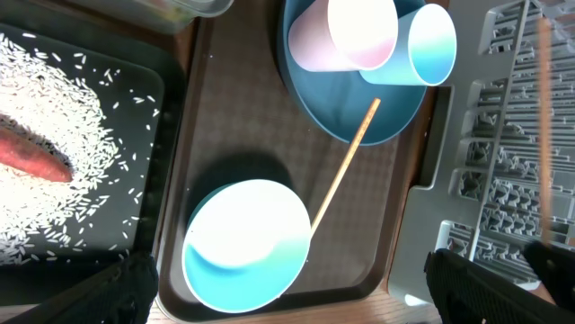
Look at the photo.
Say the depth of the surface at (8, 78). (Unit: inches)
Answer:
7.7 inches
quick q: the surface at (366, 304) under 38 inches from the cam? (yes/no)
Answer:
yes
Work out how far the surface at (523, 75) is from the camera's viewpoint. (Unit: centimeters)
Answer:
35.0 centimeters
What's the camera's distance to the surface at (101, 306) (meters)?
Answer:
0.069 meters
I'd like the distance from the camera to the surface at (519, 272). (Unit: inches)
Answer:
13.2 inches
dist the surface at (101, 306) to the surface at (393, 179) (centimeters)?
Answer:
38.4 centimeters
